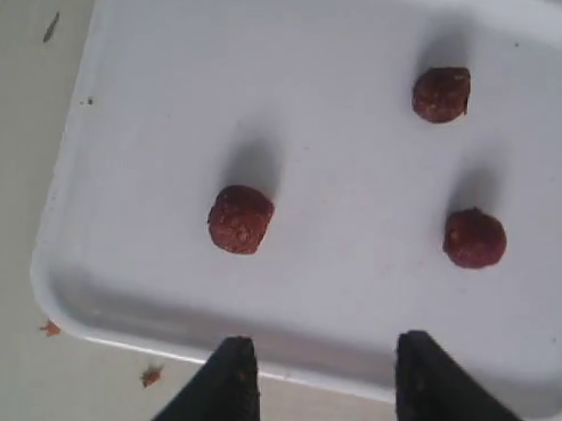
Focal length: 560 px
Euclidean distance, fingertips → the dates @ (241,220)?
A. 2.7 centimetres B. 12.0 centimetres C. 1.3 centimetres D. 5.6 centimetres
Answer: B
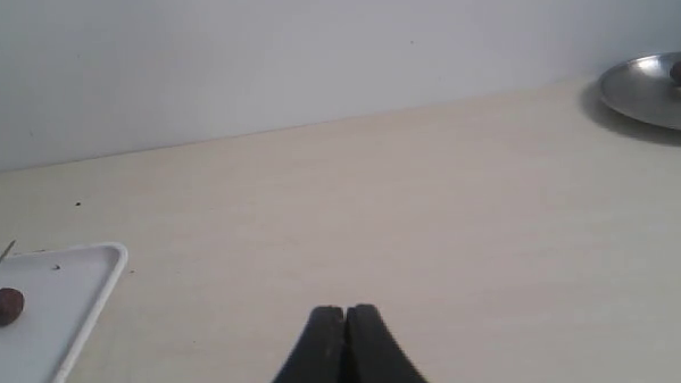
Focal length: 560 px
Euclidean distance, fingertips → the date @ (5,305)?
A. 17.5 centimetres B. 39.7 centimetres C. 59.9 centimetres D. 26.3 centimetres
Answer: B
